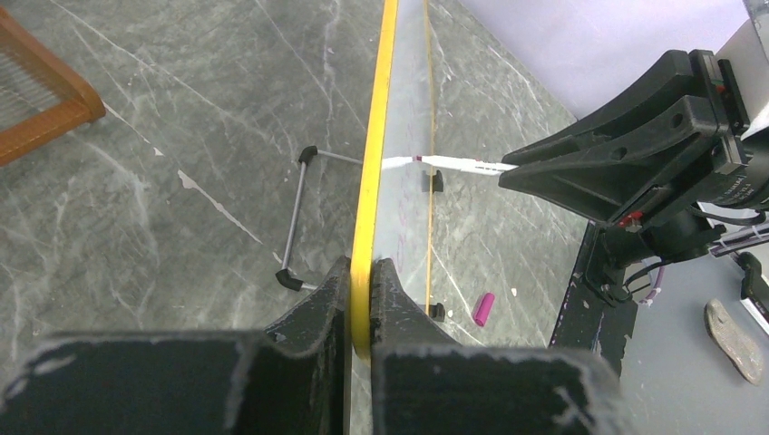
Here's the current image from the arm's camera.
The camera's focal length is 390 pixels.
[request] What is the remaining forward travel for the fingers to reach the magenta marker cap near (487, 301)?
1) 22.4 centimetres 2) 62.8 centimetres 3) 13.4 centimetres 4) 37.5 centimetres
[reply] 3
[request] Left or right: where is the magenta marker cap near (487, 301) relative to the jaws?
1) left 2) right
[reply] 2
